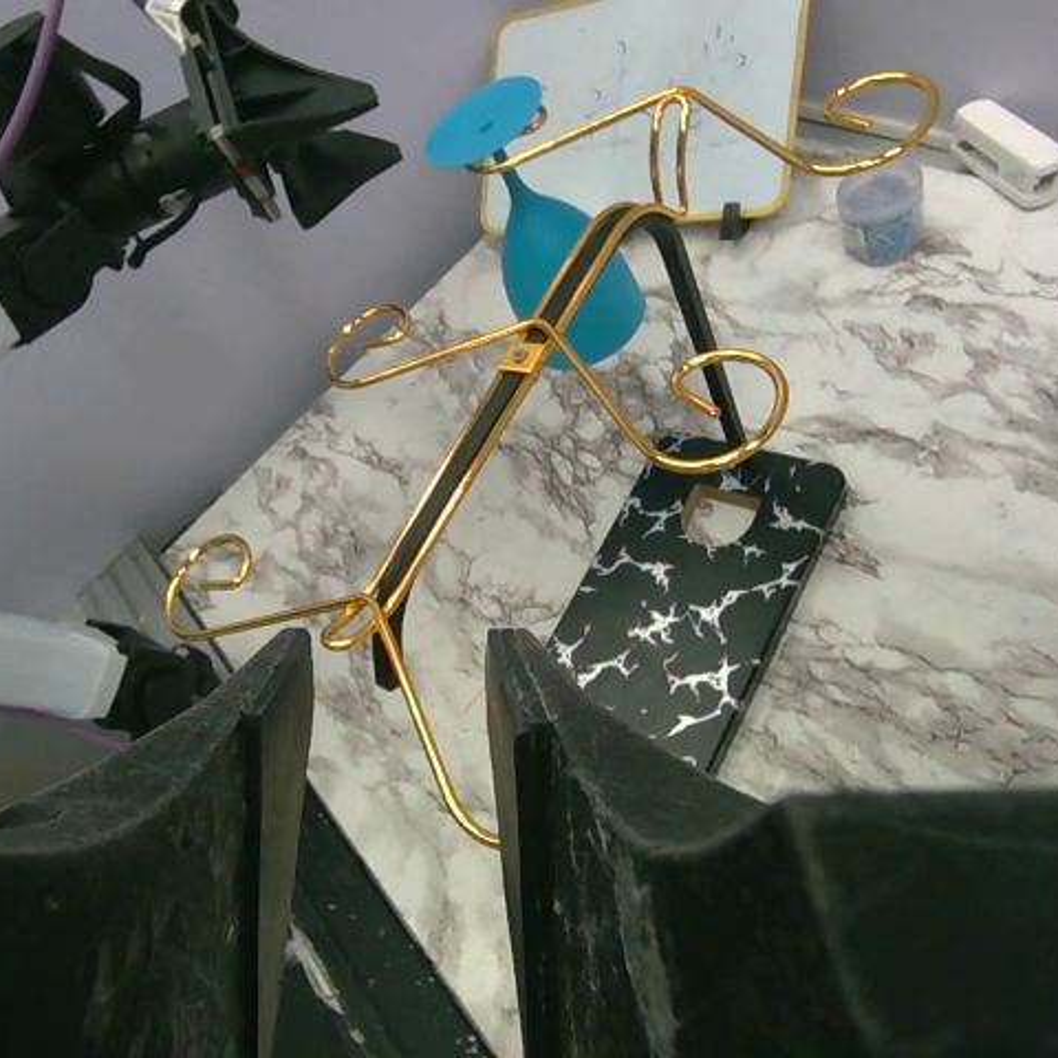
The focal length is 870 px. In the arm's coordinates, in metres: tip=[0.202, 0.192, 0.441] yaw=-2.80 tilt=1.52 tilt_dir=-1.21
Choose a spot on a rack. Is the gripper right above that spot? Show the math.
Rack: at (525, 355)
Going straight down, the gripper lands at: (772, 989)
Gap right in the image ≈ -0.013 m
Gap up in the image ≈ 0.217 m
Image right, in the arm's axes = (cos(yaw), sin(yaw)) = (cos(-2.80), sin(-2.80)) = (-0.942, -0.335)
Image up, in the arm's axes = (-sin(yaw), cos(yaw)) = (0.335, -0.942)
Move = gap right × image right + gap up × image up = -0.013 × (-0.942, -0.335) + 0.217 × (0.335, -0.942) = (0.085, -0.200) m
Target = tip + move = (0.202, 0.192) + (0.085, -0.200) = (0.287, -0.008) m
Length of the move = √(0.085² + (-0.200)²) = 0.217 m
Lined up (within 0.02 m)? 0.217 ≥ 0.02, so no
